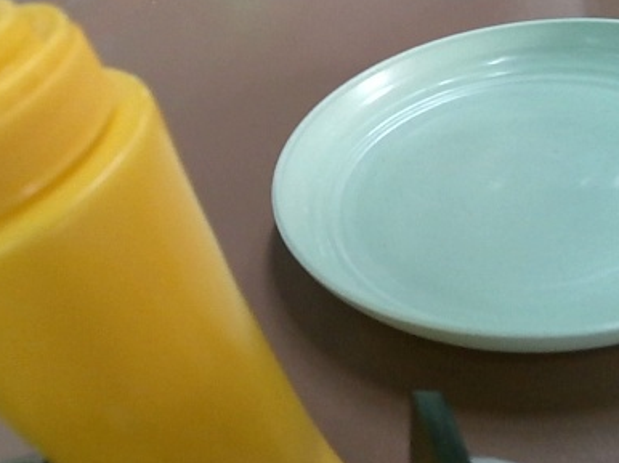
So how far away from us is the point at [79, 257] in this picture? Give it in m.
I'd say 0.075 m.

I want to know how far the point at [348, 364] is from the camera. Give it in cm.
That's 21.0 cm.

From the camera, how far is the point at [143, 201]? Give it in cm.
Looks like 7.9 cm.

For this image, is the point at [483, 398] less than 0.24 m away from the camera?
Yes.

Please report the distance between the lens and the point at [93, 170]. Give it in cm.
It's about 7.4 cm away.

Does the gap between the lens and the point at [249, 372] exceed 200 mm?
No.

